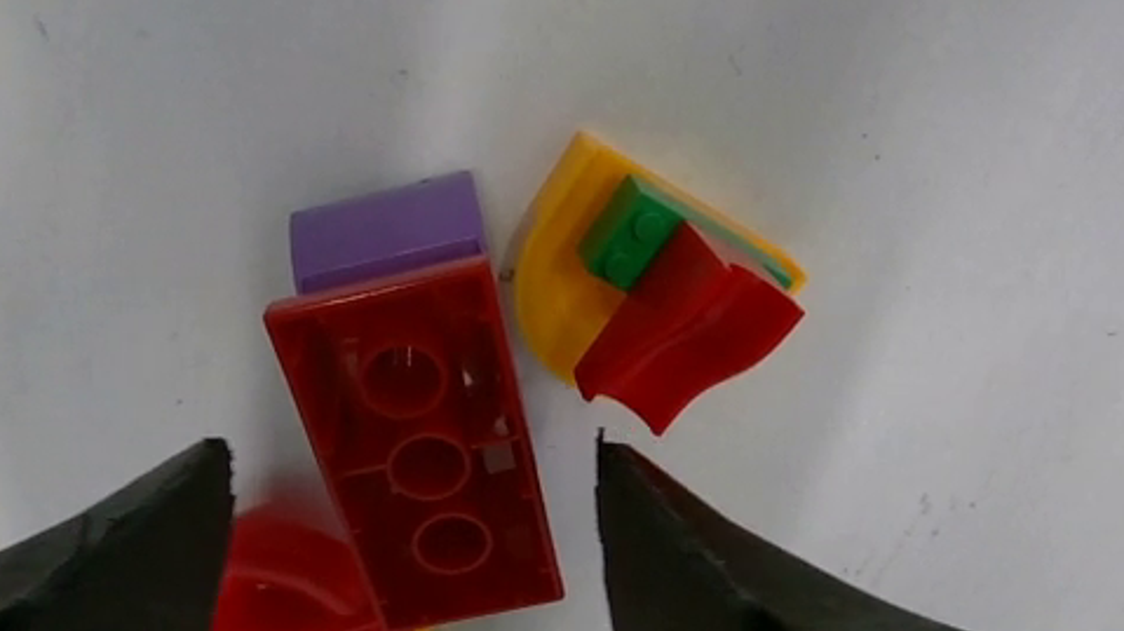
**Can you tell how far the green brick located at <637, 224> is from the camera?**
0.144 m

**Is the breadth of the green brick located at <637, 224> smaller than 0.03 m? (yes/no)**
yes

